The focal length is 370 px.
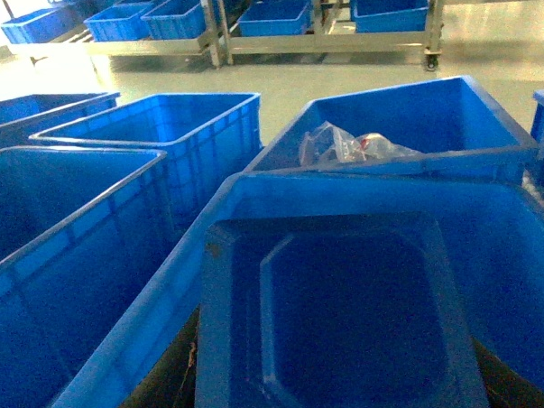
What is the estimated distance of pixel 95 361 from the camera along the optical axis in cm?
20.7

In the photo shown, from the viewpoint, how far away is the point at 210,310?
6.4 centimetres

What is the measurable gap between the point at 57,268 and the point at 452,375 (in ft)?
1.274

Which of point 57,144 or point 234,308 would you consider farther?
point 57,144

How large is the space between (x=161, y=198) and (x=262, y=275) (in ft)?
1.664

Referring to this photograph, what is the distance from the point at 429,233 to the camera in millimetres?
68

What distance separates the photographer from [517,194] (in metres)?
0.362

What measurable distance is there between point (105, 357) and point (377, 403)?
0.199 meters

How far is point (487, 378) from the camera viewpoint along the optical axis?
61 mm

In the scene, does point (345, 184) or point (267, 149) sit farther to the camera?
point (267, 149)

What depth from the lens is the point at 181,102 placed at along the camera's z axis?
0.957 metres

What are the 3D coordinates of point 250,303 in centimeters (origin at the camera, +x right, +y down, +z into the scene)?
(-0.4, 1.8, 6.3)

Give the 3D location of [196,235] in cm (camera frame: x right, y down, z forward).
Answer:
(-6.7, 2.8, 32.3)

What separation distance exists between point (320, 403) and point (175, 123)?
997mm

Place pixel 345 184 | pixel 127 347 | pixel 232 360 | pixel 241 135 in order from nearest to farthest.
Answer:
pixel 232 360 < pixel 127 347 < pixel 345 184 < pixel 241 135

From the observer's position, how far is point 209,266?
2.58 inches

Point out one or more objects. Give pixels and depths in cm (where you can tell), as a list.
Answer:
- large blue bin (163, 290): 26.4 cm
- pale glossy floor (280, 77)
- steel rack (325, 44)
- crumpled clear plastic bag (343, 147)
- dark blue moulded tray (343, 326): 6.4 cm

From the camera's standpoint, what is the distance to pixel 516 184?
0.385 m
